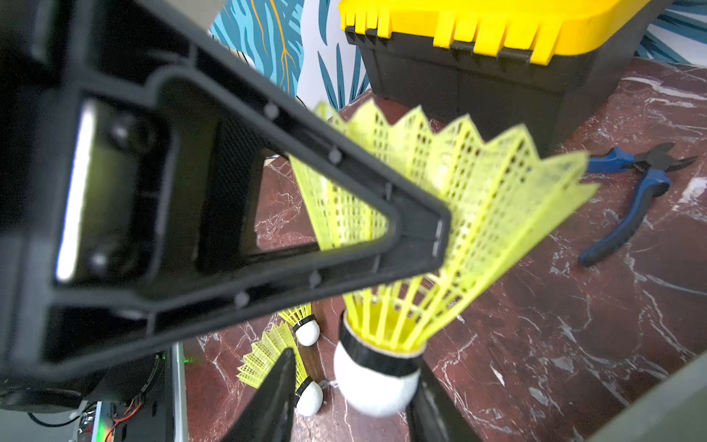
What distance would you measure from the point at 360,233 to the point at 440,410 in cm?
4.8

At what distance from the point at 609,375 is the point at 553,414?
0.050m

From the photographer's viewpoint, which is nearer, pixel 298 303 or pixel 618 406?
pixel 298 303

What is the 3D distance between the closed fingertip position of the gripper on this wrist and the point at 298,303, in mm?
54

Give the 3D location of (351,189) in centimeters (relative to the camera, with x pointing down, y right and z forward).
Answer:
(-0.6, 0.1, 5.5)

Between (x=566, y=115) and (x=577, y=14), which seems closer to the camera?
(x=577, y=14)

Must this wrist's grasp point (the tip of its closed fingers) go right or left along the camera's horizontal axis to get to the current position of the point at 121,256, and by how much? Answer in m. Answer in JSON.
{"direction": "left", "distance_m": 0.041}

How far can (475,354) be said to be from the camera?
221 mm

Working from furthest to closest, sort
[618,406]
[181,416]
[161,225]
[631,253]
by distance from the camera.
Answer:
[181,416] → [631,253] → [618,406] → [161,225]

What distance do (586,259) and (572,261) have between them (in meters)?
0.014

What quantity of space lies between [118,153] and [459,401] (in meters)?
0.262

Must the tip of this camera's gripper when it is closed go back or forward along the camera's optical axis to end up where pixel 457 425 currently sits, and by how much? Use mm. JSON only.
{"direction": "back", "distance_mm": 35}

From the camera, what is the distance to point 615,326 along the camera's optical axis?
0.651ft

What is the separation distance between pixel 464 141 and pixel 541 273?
0.797 feet

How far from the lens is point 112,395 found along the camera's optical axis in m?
0.278

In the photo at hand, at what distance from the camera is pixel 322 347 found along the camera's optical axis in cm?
27.3

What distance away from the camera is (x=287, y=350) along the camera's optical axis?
0.091 m

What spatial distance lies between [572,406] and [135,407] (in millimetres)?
445

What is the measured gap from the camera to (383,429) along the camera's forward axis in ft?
0.708

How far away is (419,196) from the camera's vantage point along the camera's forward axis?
0.057 metres

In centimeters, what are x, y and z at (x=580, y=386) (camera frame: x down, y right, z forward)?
(11.9, 17.6, 18.8)

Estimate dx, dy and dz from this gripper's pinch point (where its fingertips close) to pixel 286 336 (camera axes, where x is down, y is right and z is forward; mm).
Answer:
(63, -64, 162)

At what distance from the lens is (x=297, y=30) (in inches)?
18.34

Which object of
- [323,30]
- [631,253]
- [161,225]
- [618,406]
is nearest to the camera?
[161,225]

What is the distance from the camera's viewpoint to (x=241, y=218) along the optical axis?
3.46 inches

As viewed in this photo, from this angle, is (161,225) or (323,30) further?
(323,30)

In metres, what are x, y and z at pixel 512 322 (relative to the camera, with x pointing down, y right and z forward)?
(0.088, 0.149, 0.223)
